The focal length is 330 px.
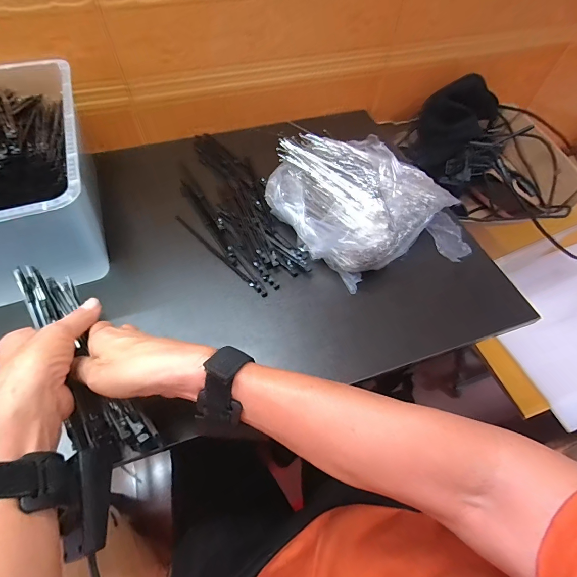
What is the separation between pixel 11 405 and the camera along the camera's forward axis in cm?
22.4

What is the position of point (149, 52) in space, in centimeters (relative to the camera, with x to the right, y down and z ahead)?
(-20.4, -34.7, 48.9)

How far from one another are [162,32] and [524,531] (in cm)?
65.5

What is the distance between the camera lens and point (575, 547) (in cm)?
15.8

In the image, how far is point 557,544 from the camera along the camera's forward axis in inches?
6.43

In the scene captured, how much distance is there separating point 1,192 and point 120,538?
0.591m

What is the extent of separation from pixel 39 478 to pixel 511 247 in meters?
1.011

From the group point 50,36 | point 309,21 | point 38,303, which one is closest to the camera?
point 38,303

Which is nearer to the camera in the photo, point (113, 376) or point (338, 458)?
point (338, 458)

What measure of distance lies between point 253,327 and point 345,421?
198 mm

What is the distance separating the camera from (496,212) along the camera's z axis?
2.007ft

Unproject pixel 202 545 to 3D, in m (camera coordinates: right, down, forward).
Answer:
(-0.112, 0.334, 0.432)

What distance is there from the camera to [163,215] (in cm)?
59.3

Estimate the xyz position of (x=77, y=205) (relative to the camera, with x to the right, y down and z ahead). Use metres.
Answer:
(-0.238, -0.094, 0.374)

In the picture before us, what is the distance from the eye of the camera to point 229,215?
48.9 cm

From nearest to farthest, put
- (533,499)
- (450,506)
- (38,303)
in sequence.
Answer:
1. (533,499)
2. (450,506)
3. (38,303)

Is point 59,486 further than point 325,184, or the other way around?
point 325,184

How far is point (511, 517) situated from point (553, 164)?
2.379 feet

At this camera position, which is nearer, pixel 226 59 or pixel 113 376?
pixel 113 376

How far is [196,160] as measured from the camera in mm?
575

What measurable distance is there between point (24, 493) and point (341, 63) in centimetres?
72.7

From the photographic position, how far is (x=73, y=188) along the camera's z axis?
311 mm

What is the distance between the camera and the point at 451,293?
48.3 centimetres
